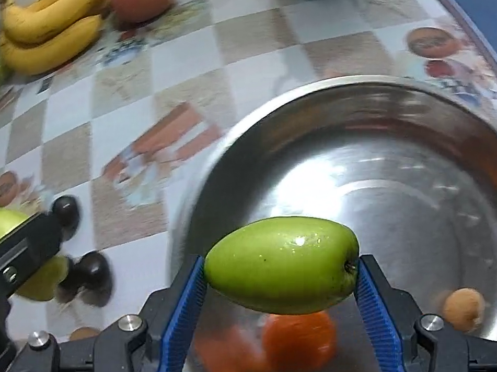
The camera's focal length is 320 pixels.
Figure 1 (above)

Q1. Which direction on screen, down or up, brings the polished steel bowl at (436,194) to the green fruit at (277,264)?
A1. down

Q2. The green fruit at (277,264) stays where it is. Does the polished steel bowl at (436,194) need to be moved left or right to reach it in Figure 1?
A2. left

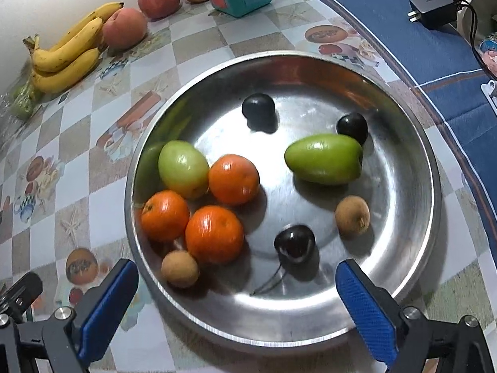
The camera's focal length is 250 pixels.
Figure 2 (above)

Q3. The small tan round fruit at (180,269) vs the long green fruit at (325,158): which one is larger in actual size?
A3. long green fruit

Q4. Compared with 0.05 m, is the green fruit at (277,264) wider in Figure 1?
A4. nope

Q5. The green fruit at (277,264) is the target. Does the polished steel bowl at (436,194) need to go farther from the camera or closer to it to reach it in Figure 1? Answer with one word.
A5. closer

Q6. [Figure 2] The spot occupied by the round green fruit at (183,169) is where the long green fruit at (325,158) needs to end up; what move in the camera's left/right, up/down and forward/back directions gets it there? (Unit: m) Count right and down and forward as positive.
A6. [-0.096, 0.005, 0.023]

